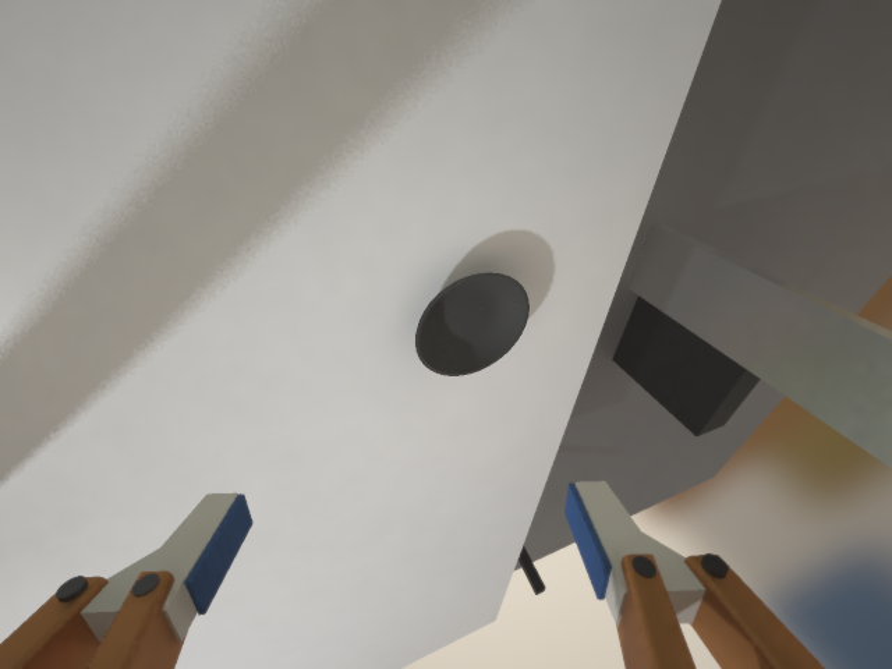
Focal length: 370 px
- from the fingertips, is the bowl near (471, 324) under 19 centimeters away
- no
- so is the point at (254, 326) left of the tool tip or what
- yes
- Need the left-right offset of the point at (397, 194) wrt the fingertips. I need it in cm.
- left: 1.7 centimeters
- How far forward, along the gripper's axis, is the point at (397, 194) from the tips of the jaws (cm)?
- approximately 18.5 centimeters
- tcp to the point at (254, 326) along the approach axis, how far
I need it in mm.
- approximately 169 millimeters
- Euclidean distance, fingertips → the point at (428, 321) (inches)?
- approximately 8.4 inches
